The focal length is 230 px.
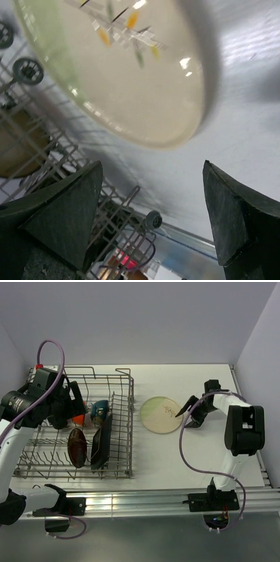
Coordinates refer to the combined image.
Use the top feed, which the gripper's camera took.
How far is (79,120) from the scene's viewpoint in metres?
0.37

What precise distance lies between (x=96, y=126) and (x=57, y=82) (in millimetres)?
83

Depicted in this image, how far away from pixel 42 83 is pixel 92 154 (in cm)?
16.4

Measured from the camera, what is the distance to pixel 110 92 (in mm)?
246

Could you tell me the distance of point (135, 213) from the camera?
612 millimetres

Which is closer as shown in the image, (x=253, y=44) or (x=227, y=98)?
(x=253, y=44)

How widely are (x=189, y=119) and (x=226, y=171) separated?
0.07 metres

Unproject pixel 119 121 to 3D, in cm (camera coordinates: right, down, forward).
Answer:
(-2.4, -2.2, 28.2)

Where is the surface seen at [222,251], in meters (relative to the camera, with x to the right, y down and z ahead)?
(0.036, 0.050, 0.098)

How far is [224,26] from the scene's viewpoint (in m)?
0.12

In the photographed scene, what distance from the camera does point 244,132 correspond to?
172 mm

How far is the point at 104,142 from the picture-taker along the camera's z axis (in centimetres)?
37.3

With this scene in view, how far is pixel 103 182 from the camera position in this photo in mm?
536

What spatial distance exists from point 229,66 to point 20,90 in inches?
14.59

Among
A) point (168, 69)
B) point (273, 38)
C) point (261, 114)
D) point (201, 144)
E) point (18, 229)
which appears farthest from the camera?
point (201, 144)

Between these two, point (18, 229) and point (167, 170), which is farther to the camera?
point (167, 170)

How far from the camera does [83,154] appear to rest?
1.574 feet

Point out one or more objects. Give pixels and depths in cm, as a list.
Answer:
- brownish round dish (6, 143): 39.4 cm
- pale green-cream plate (126, 70): 20.5 cm
